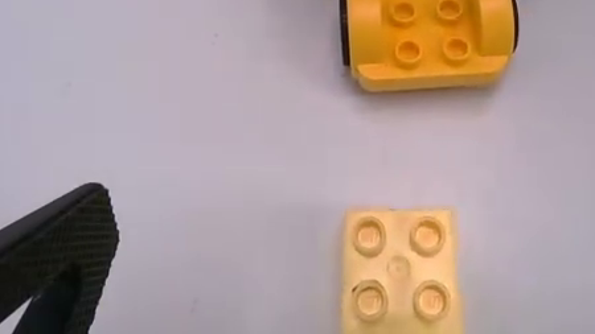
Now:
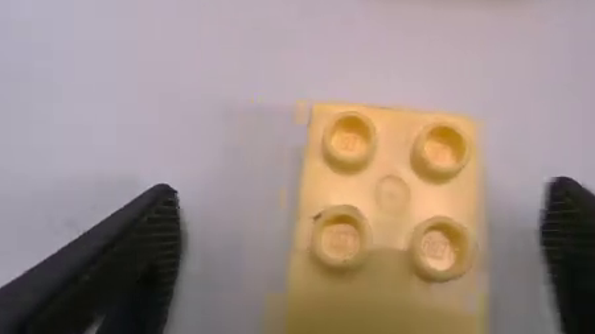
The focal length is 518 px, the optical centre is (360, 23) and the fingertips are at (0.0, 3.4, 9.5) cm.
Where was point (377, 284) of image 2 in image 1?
[395, 327]
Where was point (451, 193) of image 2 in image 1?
[436, 263]
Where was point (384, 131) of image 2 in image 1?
[389, 227]
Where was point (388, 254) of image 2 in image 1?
[399, 307]
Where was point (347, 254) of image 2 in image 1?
[374, 310]
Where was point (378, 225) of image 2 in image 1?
[392, 289]
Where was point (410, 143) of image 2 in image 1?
[407, 232]
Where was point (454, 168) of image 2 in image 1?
[436, 247]
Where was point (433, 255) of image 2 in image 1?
[428, 305]
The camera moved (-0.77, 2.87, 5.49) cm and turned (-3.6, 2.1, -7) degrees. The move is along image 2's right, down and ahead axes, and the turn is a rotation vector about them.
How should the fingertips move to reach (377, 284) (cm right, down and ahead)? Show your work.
Same point in image 1: (395, 327)
Lens distortion: small
Corrected for the turn = (395, 327) rotated by (3.6, -2.1, 7) degrees = (341, 285)
Disparity in x = 341 - 377 = -36 px
Pixels from centre = 341 - 360 = -19 px
Depth = (focal length · move right - pixels from centre · move ahead) / disparity = (518 · (-0.77) - (-19) · 5.49) / (-36) = (-398.86 - (-104.31)) / (-36) = -294.55 / (-36) = 8.2 cm
Right of the camera = (x - centre x) · depth / focal length = (377 - 360) · 8.2 / 518 = 0.3 cm
Down from the camera = (y - centre y) · depth / focal length = (284 - 23) · 8.2 / 518 = 4.1 cm
From the fingertips = (right, down, depth) - fingertips = (0.3, 4.1, 8.2) - (0.0, 3.4, 9.5) = (0.3, 0.7, -1.3) cm
Would closing now pinch that exact spot? yes
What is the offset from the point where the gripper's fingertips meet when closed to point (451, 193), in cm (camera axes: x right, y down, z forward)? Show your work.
Same point in image 1: (436, 263)
Lens distortion: small
Corrected for the turn = (436, 263) rotated by (3.6, -2.1, 7) degrees = (388, 230)
Disparity in x = 388 - 451 = -63 px
Pixels from centre = 388 - 360 = 28 px
Depth = (focal length · move right - pixels from centre · move ahead) / disparity = (518 · (-0.77) - 28 · 5.49) / (-63) = (-398.86 - 153.72) / (-63) = -552.58 / (-63) = 8.8 cm
Right of the camera = (x - centre x) · depth / focal length = (451 - 360) · 8.8 / 518 = 1.5 cm
Down from the camera = (y - centre y) · depth / focal length = (193 - 23) · 8.8 / 518 = 2.9 cm
From the fingertips = (right, down, depth) - fingertips = (1.5, 2.9, 8.8) - (0.0, 3.4, 9.5) = (1.5, -0.5, -0.7) cm
Would closing now pinch that exact spot? yes
